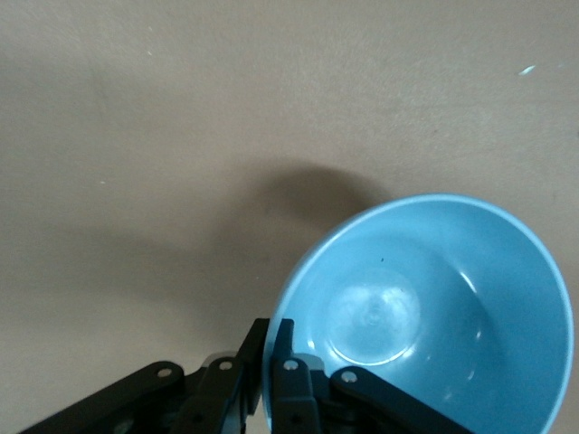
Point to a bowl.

<425, 316>

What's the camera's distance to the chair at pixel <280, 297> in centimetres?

I can't see the chair here.

